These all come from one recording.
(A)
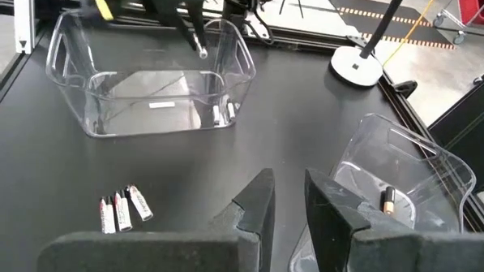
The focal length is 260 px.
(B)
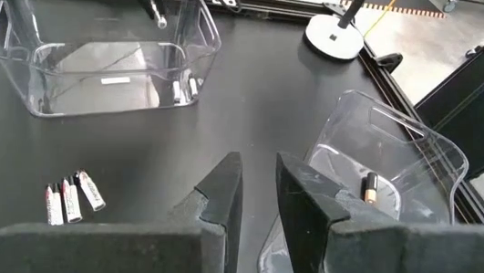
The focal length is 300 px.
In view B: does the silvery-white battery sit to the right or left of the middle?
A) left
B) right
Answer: A
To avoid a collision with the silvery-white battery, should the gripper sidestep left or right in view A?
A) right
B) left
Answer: A
